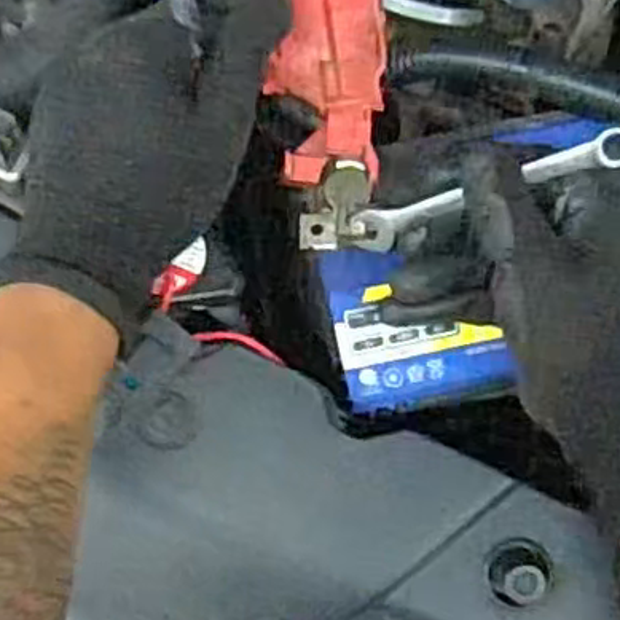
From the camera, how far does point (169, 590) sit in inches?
18.02

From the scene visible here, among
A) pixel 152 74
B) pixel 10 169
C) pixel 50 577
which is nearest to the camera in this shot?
pixel 50 577

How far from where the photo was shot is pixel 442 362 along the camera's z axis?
18.45 inches

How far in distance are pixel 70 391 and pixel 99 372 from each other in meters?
0.019

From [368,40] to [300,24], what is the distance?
0.031 m

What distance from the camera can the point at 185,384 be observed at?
0.428 metres

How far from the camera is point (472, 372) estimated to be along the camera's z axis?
466 millimetres

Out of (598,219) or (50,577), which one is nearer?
(50,577)

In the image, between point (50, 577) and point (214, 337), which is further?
point (214, 337)

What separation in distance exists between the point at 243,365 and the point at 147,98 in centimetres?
11.6

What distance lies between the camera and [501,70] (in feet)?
1.492

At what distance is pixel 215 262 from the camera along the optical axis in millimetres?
432

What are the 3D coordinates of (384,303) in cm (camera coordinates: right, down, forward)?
(3.3, -0.3, 45.2)

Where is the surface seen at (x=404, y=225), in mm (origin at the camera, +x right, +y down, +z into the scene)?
(41, -37, 450)

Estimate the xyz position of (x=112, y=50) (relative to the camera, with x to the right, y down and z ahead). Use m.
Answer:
(-0.074, -0.098, 0.390)

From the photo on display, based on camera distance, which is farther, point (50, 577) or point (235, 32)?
point (235, 32)

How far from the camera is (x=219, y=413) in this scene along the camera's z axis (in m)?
0.435

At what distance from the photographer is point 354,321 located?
0.472m

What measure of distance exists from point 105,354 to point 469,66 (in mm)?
213

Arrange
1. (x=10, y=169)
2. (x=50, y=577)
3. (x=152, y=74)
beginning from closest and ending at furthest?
(x=50, y=577) < (x=152, y=74) < (x=10, y=169)

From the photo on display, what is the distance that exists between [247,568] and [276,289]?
127 millimetres

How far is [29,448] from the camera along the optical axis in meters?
0.327

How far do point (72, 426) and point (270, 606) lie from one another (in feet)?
0.538
